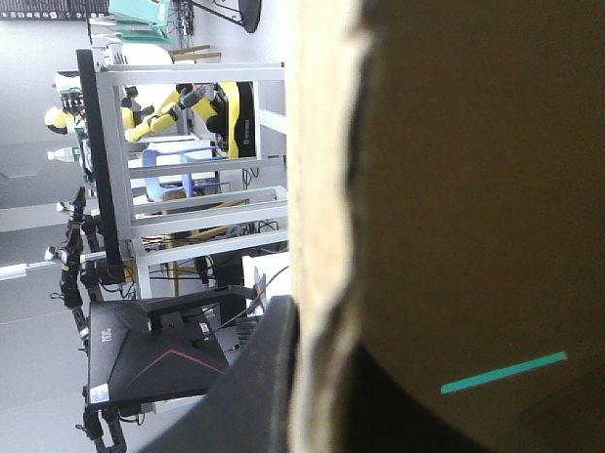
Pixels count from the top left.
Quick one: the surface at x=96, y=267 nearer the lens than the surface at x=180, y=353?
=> Nope
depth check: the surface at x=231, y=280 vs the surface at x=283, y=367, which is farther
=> The surface at x=231, y=280
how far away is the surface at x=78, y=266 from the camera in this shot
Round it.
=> 2.6 m
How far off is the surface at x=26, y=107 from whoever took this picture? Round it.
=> 4.8 m
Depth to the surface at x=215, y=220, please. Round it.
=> 2.8 m
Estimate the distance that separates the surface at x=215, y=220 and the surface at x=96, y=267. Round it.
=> 0.7 m
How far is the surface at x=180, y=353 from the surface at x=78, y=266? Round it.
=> 1.1 m
